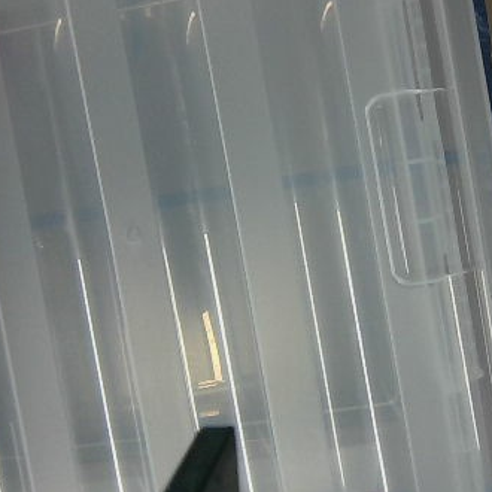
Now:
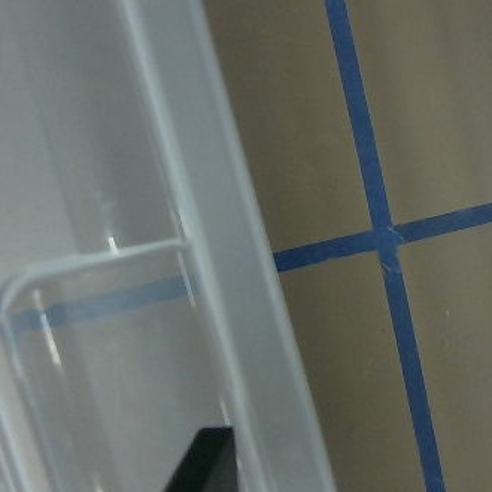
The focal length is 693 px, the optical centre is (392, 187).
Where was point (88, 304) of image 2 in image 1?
out of view
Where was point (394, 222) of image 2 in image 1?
out of view
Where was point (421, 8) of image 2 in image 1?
out of view
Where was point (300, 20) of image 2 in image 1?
out of view
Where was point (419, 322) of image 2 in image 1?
out of view
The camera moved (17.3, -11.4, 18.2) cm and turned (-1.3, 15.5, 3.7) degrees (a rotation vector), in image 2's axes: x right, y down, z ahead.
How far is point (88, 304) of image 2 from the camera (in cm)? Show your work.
Match in image 1: out of view, so can't triangulate
Depth ≈ 32.4 cm
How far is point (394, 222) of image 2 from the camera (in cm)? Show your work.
Match in image 1: out of view, so can't triangulate
Depth ≈ 35.1 cm
